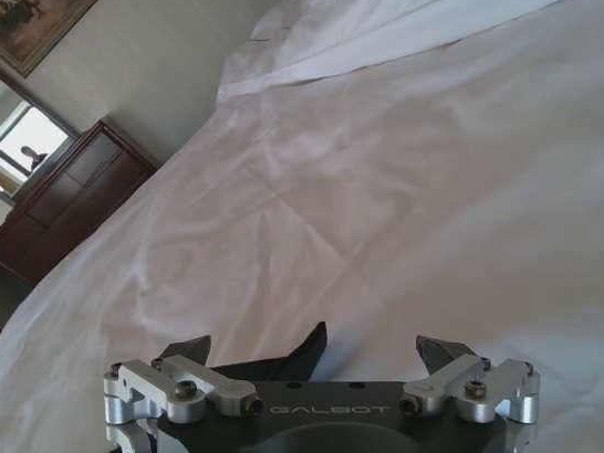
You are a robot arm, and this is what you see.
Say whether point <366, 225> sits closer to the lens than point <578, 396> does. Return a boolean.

false

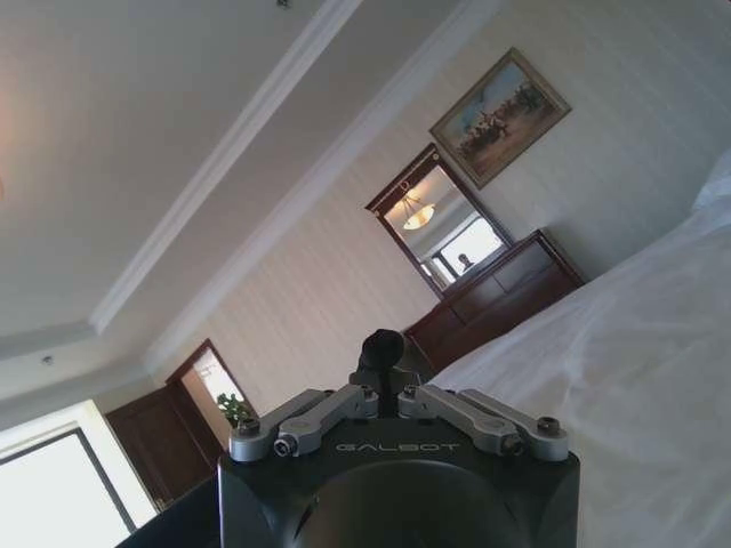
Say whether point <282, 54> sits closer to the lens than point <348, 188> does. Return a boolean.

true

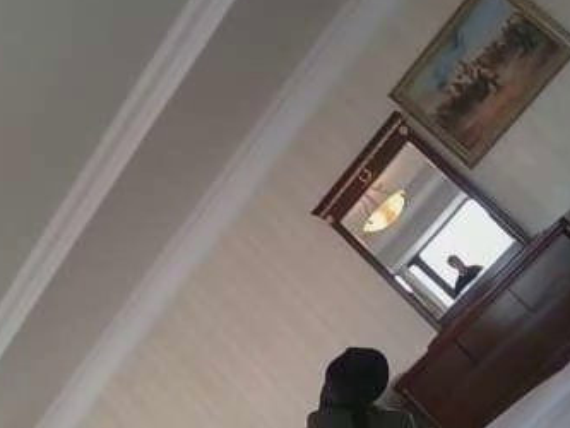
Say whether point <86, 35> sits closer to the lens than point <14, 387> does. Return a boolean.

true

